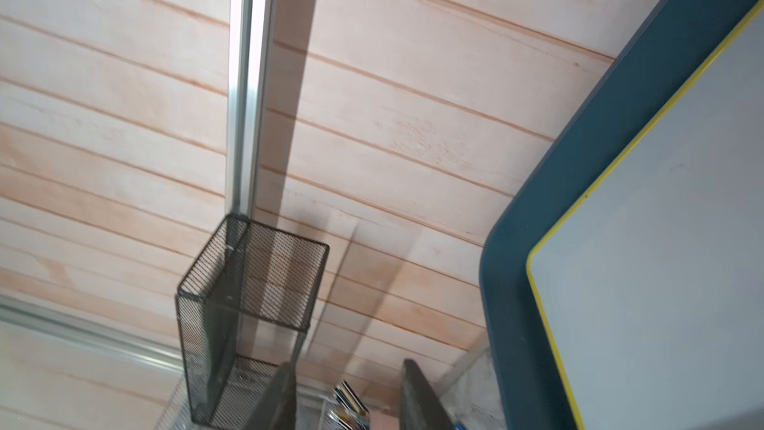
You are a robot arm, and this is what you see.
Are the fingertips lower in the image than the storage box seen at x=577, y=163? Yes.
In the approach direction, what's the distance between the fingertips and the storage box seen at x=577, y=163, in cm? 22.9 centimeters.
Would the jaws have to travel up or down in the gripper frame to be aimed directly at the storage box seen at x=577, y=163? Down.
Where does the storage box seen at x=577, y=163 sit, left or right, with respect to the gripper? Right.
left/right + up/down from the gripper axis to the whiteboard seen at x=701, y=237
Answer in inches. Right 9.5 inches / down 1.3 inches.
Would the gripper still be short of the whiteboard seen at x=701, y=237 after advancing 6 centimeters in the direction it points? Yes.
